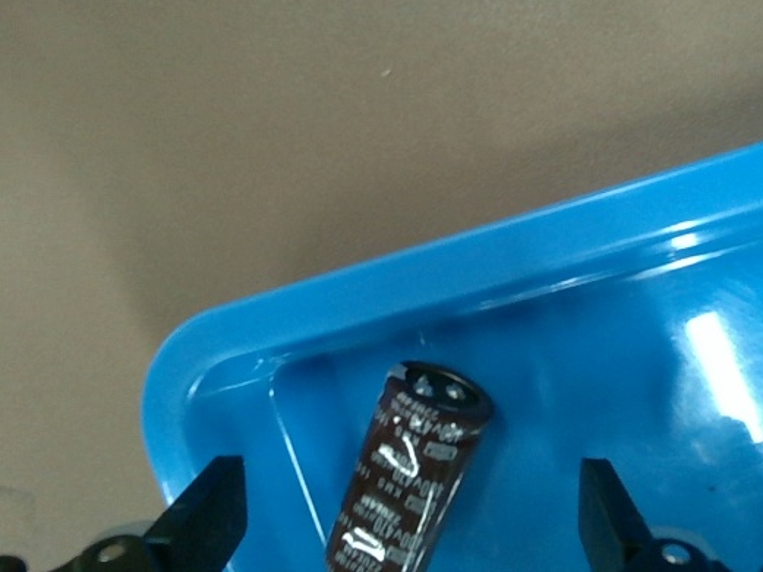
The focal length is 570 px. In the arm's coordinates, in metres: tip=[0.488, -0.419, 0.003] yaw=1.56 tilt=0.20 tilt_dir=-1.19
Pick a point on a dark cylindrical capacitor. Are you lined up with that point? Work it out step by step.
Dark cylindrical capacitor: at (406, 482)
Spot straight below the gripper: (412, 489)
Error right in the image ≈ 0.004 m
Error up in the image ≈ 0.014 m
Image right, in the arm's axes = (cos(yaw), sin(yaw)) = (cos(1.56), sin(1.56)) = (0.011, 1.000)
Image up, in the arm's axes = (-sin(yaw), cos(yaw)) = (-1.000, 0.011)
Move = error right * image right + error up * image up = 0.004 * (0.011, 1.000) + 0.014 * (-1.000, 0.011) = (-0.014, 0.004) m
New position = tip + move = (0.488, -0.419) + (-0.014, 0.004) = (0.474, -0.415) m
Length of the move = sqrt((-0.014)^2 + 0.004^2) = 0.015 m
Lined up (within 0.02 m)? 0.015 < 0.02, so yes
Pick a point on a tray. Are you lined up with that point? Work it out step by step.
Tray: at (561, 231)
Spot straight below the gripper: (412, 489)
Error right in the image ≈ 0.041 m
Error up in the image ≈ 0.077 m
Image right, in the arm's axes = (cos(yaw), sin(yaw)) = (cos(1.56), sin(1.56)) = (0.011, 1.000)
Image up, in the arm's axes = (-sin(yaw), cos(yaw)) = (-1.000, 0.011)
Move = error right * image right + error up * image up = 0.041 * (0.011, 1.000) + 0.077 * (-1.000, 0.011) = (-0.077, 0.042) m
New position = tip + move = (0.488, -0.419) + (-0.077, 0.042) = (0.411, -0.377) m
Length of the move = sqrt((-0.077)^2 + 0.042^2) = 0.088 m
Lined up (within 0.02 m)? 0.088 >= 0.02, so no
